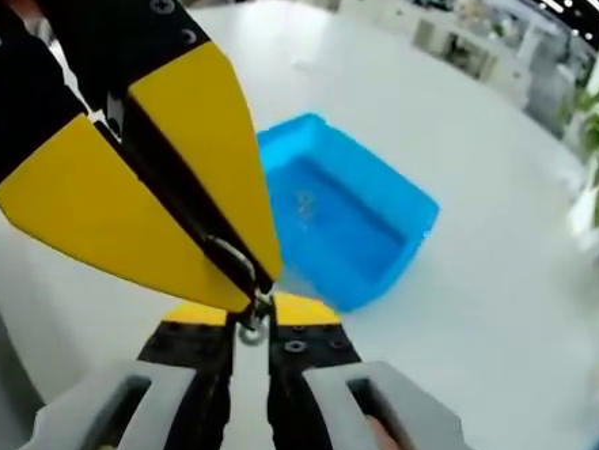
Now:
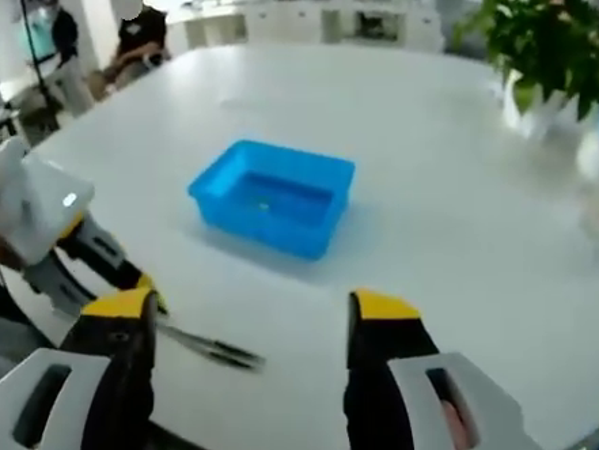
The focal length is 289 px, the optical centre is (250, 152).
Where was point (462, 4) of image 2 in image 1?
[554, 75]
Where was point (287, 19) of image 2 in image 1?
[382, 12]
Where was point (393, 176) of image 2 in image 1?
[461, 233]
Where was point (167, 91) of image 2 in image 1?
[245, 30]
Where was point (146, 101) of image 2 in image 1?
[214, 30]
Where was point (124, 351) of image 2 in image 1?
on the gripper
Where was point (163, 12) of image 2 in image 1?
out of view
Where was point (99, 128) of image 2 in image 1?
hidden
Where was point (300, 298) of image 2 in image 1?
hidden
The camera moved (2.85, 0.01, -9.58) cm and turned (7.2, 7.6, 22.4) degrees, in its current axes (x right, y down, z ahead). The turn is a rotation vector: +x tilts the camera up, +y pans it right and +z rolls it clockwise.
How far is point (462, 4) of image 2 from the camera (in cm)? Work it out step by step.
In image 1: (554, 75)
Lens distortion: too large to triangulate
Depth by eye ≈ 166.6 cm
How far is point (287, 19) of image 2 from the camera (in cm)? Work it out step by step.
In image 1: (382, 12)
Lens distortion: too large to triangulate
Depth by eye ≈ 240.0 cm
